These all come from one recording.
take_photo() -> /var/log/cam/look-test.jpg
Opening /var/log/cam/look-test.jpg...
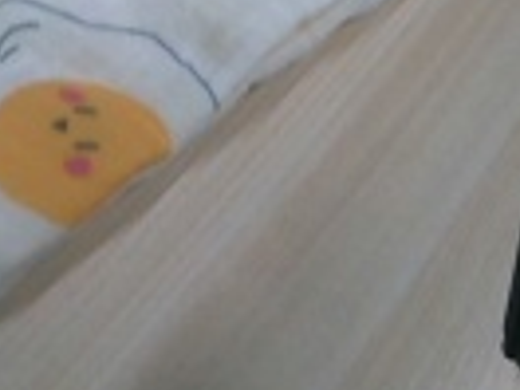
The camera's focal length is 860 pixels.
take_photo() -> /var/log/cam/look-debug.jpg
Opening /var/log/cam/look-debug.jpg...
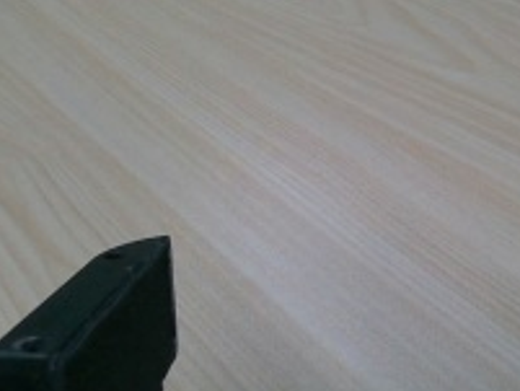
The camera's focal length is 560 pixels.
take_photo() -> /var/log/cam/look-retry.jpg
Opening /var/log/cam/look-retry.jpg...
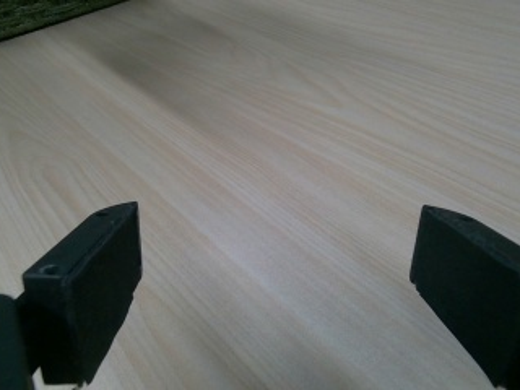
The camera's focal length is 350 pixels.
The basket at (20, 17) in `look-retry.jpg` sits 32.0 cm from the camera.
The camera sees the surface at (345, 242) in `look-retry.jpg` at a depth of 16.7 cm.
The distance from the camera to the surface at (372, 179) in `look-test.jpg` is 18.7 cm.
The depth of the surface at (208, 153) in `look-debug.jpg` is 20.8 cm.
